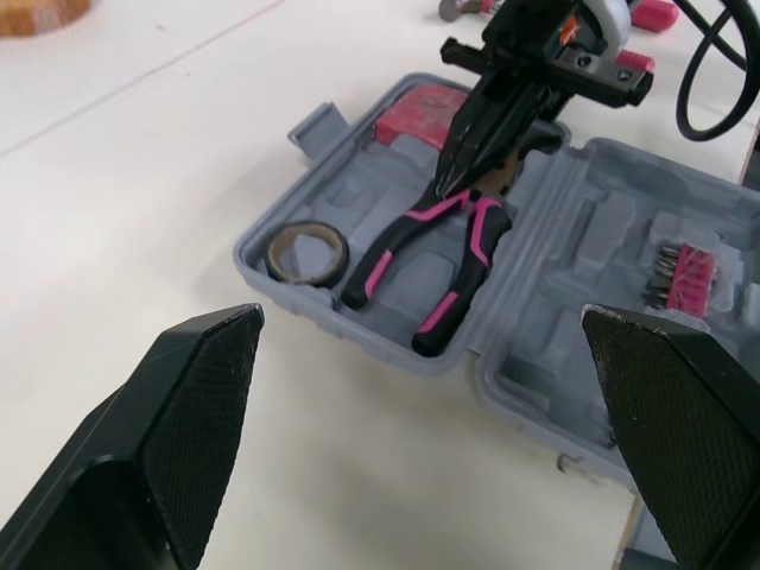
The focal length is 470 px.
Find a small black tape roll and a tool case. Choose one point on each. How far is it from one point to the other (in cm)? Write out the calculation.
Small black tape roll: at (283, 238), depth ≈ 24.8 cm
Tool case: at (595, 208), depth ≈ 26.8 cm
Offset across the image ≈ 17.7 cm
Depth offset = 26.8 - 24.8 = 2.0 cm
Straight-line distance = sqrt(offset across the image^2 + depth offset^2) = sqrt(17.7^2 + 2.0^2) = 17.8 cm
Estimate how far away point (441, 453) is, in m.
0.192
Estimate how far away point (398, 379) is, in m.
0.212
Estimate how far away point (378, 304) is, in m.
0.230
